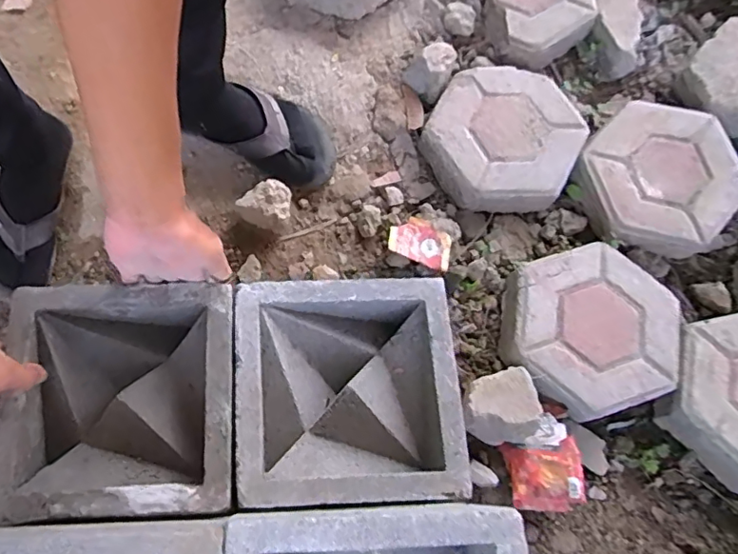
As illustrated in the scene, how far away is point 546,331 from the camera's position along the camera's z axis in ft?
2.35

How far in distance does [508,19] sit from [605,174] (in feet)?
0.86

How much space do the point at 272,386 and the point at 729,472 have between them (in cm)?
55.9

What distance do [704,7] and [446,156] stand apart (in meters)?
0.52

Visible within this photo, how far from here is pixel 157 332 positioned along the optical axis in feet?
1.72

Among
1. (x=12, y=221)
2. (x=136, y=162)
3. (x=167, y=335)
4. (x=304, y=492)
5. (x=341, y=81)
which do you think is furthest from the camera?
(x=341, y=81)

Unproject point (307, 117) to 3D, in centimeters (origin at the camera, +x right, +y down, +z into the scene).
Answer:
(-8.8, -21.8, 78.3)

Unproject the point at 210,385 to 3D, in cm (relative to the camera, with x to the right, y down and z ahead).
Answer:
(-13.9, 9.4, 48.0)

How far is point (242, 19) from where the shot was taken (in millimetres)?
839

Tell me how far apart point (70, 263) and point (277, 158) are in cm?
31.0

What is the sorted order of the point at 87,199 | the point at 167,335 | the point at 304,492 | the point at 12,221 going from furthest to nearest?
1. the point at 87,199
2. the point at 12,221
3. the point at 167,335
4. the point at 304,492

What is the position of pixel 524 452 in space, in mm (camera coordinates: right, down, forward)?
(180, 208, 694)

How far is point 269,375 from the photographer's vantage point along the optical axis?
0.52 m

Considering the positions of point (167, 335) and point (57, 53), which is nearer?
point (167, 335)

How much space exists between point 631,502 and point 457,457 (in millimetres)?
341

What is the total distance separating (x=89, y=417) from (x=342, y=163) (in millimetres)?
474

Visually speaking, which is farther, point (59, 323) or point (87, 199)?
point (87, 199)

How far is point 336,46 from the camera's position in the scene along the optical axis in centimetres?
84.2

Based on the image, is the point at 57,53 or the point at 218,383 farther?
the point at 57,53

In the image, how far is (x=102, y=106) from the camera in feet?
1.12

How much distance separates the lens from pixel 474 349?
748 millimetres

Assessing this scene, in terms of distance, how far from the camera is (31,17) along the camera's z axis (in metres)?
0.83

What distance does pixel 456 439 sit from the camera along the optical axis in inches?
19.79
